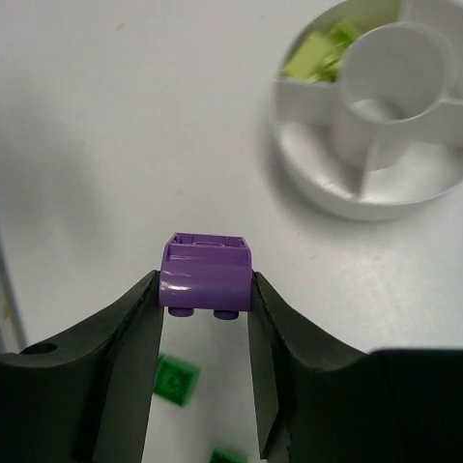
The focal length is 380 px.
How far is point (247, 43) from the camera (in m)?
0.37
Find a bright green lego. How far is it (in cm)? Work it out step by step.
Location: (176, 376)
Edges: (166, 399), (181, 359)
Size in pixels = √((181 - 166)² + (399 - 359)²) = 43 px
Physical size ≈ 3.5 cm
Depth = focal length · physical size / size in pixels = 380 · 3.5 / 43 = 30.9 cm
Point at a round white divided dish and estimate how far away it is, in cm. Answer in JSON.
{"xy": [378, 140], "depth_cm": 23.7}
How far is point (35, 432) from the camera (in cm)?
5.2
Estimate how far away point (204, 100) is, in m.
0.37
